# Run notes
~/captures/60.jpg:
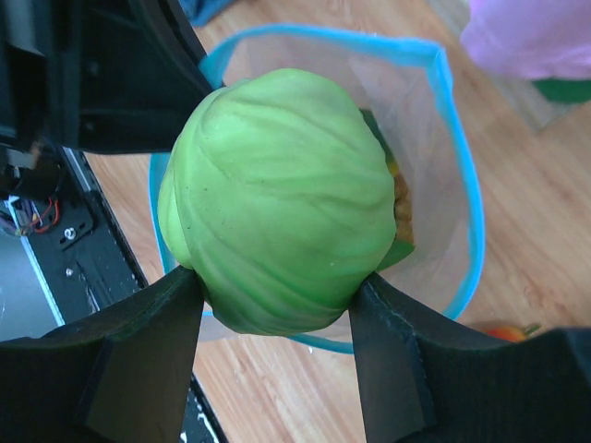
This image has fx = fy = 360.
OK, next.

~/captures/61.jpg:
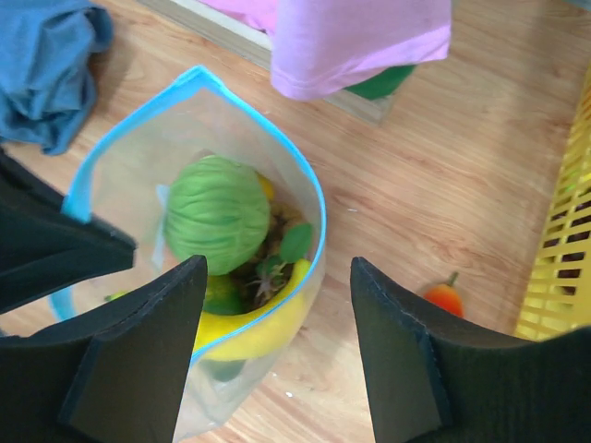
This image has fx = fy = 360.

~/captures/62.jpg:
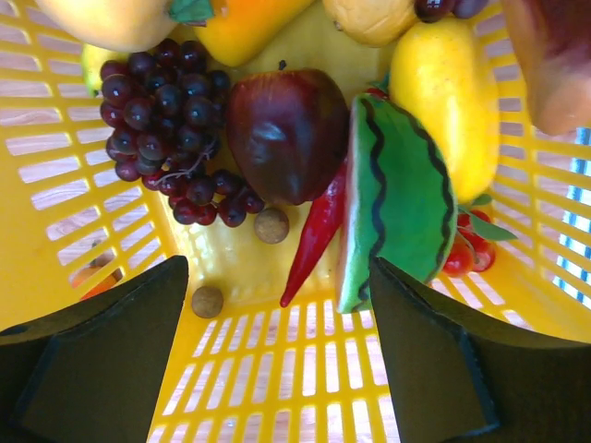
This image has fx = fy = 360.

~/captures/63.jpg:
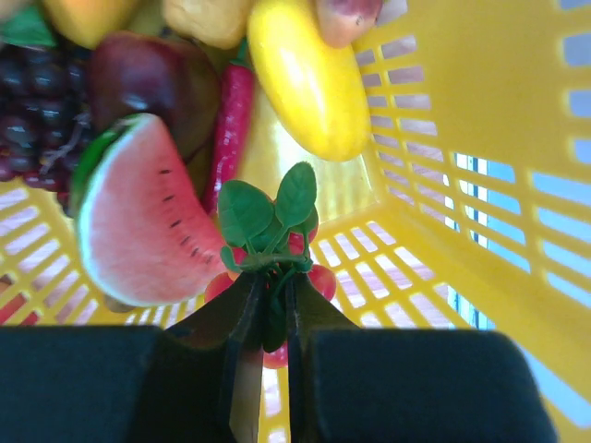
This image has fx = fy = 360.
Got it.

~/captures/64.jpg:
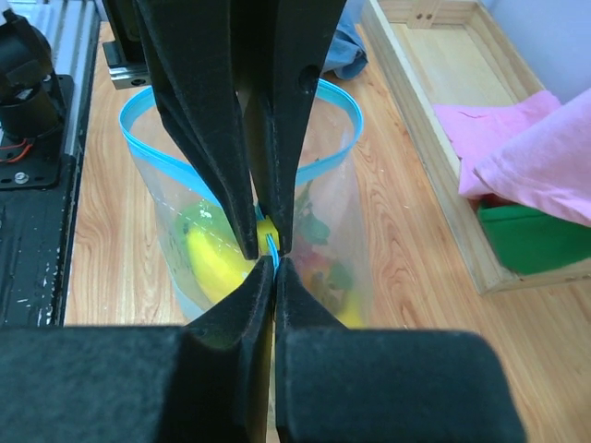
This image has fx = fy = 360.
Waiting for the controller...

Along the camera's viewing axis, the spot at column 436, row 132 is forty-nine centimetres out.
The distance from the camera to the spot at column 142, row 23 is ten centimetres.
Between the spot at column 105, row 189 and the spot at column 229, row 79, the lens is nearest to the spot at column 229, row 79.
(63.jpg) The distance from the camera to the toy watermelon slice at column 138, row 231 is twenty-one centimetres.
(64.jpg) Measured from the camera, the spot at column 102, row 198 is forty-three centimetres away.
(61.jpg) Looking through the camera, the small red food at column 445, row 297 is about thirty-six centimetres away.
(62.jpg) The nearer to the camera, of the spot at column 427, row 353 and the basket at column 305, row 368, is the spot at column 427, row 353.
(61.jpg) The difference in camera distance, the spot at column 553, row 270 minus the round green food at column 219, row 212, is seven centimetres.
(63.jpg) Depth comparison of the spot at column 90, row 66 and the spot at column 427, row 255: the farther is the spot at column 427, row 255.
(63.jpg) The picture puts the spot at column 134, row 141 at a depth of eighteen centimetres.
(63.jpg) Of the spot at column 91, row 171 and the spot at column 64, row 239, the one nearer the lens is the spot at column 91, row 171.
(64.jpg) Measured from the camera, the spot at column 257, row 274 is twelve centimetres away.
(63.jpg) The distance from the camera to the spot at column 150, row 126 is nineteen centimetres.
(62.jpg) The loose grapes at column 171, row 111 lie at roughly twenty-one centimetres from the camera.
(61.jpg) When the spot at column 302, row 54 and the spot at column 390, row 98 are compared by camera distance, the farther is the spot at column 390, row 98.
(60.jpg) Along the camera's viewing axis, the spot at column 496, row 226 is thirty-six centimetres out.
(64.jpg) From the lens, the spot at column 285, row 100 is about twelve centimetres away.
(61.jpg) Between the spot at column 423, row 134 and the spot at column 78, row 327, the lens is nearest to the spot at column 78, row 327.
